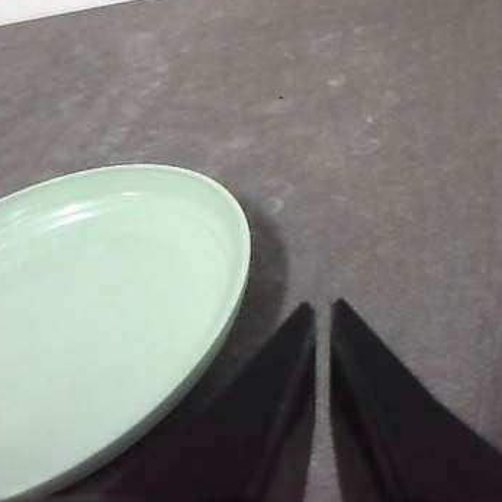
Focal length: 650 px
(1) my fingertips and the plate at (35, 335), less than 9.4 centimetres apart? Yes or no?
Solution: No.
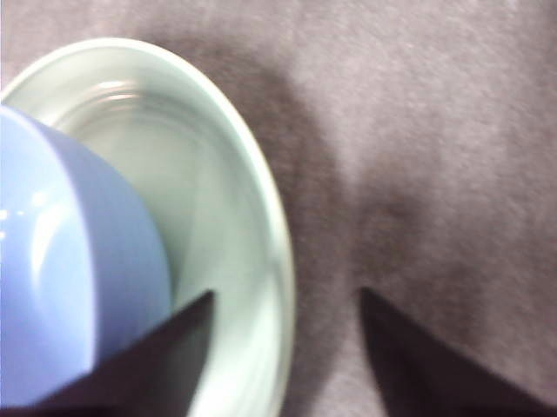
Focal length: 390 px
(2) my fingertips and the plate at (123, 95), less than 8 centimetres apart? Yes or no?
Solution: No.
